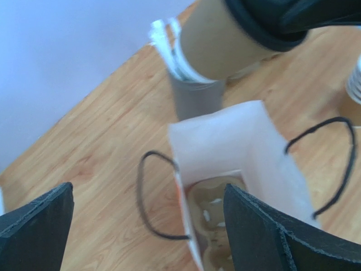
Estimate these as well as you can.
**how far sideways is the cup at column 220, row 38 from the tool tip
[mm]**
The arm's lateral step to align the jaws with the cup at column 220, row 38 is 54 mm right.

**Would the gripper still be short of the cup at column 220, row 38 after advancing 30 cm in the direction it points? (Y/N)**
N

